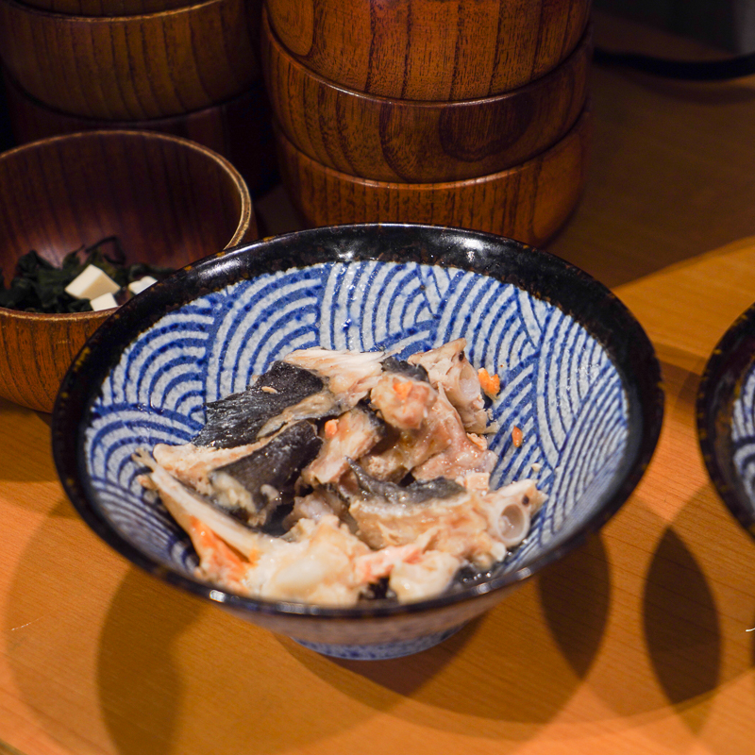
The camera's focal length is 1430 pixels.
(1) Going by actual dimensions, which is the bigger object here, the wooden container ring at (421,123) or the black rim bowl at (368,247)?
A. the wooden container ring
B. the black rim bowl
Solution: B
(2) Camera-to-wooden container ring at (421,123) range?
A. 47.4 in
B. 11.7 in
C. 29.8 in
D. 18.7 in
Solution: D
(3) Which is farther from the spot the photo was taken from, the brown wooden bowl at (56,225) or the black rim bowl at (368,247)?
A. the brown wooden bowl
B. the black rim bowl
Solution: A
